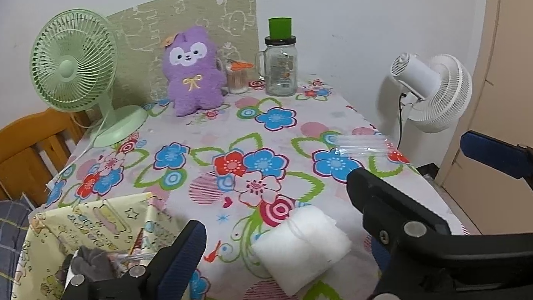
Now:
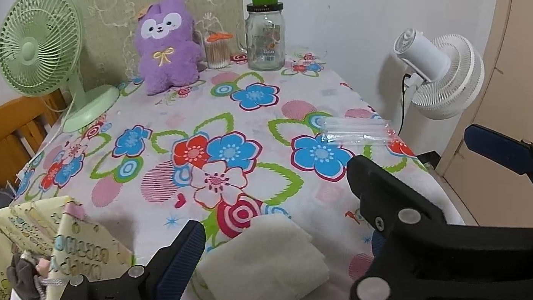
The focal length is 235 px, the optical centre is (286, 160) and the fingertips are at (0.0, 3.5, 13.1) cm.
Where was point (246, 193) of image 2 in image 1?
[281, 194]
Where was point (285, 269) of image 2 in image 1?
[318, 246]
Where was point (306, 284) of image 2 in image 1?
[335, 256]
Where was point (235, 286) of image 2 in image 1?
[280, 261]
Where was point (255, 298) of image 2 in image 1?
[296, 269]
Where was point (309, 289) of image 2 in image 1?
[338, 259]
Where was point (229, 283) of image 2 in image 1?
[276, 259]
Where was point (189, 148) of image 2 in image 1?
[227, 161]
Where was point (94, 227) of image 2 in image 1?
[169, 218]
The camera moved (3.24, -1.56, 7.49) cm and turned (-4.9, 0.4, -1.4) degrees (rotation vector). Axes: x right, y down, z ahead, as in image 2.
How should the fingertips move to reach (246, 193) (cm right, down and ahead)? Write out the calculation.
In image 1: (281, 194)
Lens distortion: small
Corrected for the turn = (281, 194) rotated by (4.9, -0.4, 1.4) degrees = (279, 174)
Disparity in x = 279 − 246 = 33 px
Pixels from centre = 279 − 286 = -7 px
Depth = (focal length × move right − pixels from centre × move ahead) / disparity = (235 × 3.24 − (-7) × 7.49) / 33 = (761.4 − (-52.43)) / 33 = 813.83 / 33 = 24.7 cm
Right of the camera ≈ -4.3 cm
Down from the camera ≈ 3.6 cm
Offset = (right, down, depth) − fingertips = (-4.3, 3.6, 24.7) − (0.0, 3.5, 13.1) = (-4.3, 0.1, 11.6) cm
Between the fingers? no
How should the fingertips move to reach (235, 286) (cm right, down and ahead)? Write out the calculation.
In image 1: (280, 261)
Lens distortion: too large to triangulate
Depth by eye ≈ 15.3 cm
Right of the camera ≈ -3.8 cm
Down from the camera ≈ 9.3 cm
Offset = (right, down, depth) − fingertips = (-3.8, 9.3, 15.3) − (0.0, 3.5, 13.1) = (-3.8, 5.8, 2.2) cm
Between the fingers? no
